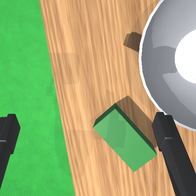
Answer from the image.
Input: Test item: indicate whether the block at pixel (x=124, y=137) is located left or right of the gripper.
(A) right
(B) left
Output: (A) right
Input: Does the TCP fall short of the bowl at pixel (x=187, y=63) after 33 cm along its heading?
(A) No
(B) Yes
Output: (A) No
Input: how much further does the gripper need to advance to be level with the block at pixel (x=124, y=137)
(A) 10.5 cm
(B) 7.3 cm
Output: (B) 7.3 cm
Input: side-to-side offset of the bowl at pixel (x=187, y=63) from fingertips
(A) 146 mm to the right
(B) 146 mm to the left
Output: (A) 146 mm to the right
